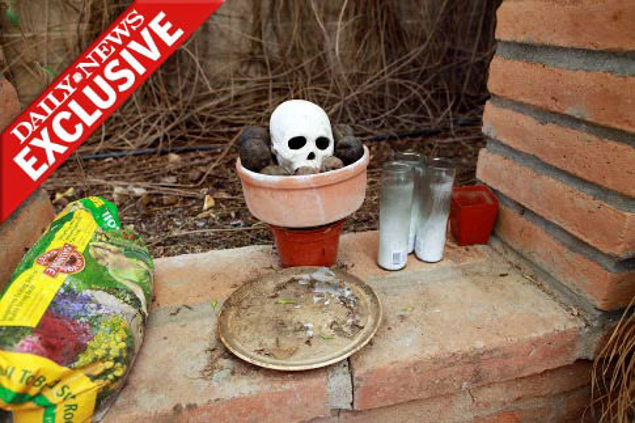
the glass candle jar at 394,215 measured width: 5.5 cm.
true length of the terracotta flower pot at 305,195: 21.9 cm.
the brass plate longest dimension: 28.1 cm.
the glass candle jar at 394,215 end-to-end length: 20.4 cm.
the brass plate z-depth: 106.1 cm.
